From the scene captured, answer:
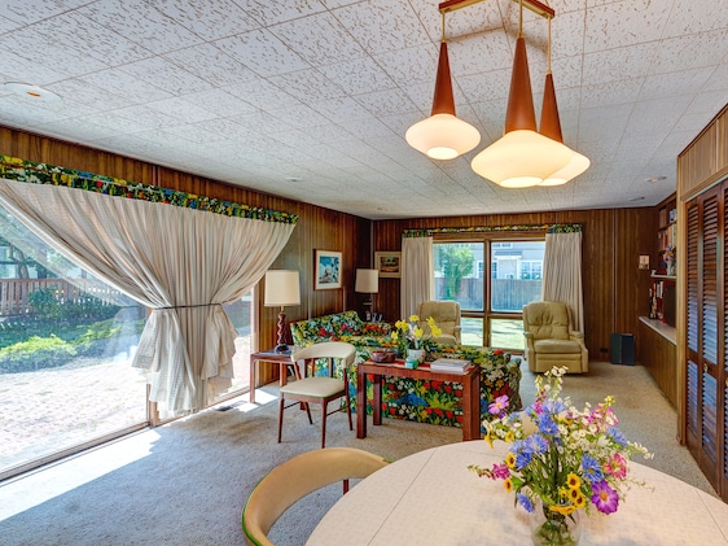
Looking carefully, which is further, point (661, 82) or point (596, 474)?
point (661, 82)

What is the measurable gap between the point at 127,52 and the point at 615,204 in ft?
19.8

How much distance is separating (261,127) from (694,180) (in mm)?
3102

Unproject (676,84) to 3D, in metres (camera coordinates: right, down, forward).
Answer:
(1.60, -0.96, 2.09)

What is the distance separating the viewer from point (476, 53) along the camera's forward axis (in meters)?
1.82

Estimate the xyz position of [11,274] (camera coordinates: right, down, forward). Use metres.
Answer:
(-2.41, 0.01, 2.95)

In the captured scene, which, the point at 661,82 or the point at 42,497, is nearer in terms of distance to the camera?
the point at 661,82

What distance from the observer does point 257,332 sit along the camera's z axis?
4.96m

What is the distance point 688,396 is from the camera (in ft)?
10.3

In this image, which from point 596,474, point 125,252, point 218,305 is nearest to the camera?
point 596,474

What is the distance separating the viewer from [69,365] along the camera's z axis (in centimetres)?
329

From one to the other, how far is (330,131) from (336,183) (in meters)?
1.60

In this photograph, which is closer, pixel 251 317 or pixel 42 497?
pixel 42 497

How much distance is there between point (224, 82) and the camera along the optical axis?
2.14 meters

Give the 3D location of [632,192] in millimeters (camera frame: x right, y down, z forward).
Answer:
(3219, -960, 4925)

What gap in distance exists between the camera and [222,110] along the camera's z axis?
251 cm

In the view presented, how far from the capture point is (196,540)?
7.45ft

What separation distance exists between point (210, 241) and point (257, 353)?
129 centimetres

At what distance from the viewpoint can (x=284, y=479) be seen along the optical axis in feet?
5.02

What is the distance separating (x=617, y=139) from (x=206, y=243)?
3.62m

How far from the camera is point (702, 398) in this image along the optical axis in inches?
111

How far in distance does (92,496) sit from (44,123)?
2393 mm

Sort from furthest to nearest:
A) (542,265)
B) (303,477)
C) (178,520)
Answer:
1. (542,265)
2. (178,520)
3. (303,477)
